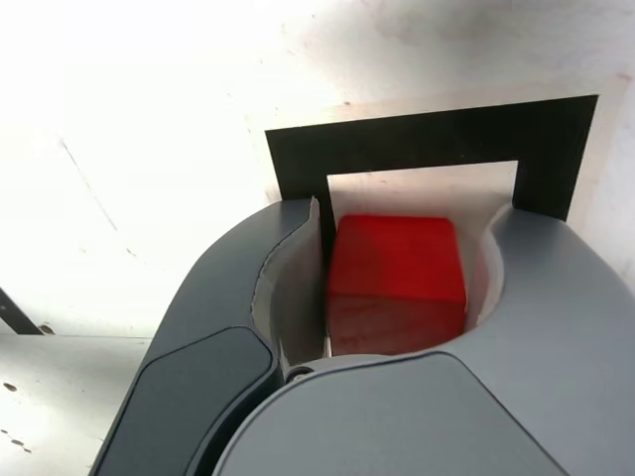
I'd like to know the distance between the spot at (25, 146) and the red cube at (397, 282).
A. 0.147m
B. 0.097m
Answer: A
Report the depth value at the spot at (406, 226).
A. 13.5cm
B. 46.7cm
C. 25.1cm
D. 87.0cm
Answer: A
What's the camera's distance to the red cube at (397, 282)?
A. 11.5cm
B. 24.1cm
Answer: A
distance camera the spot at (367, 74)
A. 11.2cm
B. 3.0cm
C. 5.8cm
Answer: A
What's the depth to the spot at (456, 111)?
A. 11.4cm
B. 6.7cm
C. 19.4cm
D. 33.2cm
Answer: A
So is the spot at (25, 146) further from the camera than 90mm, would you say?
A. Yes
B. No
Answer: A
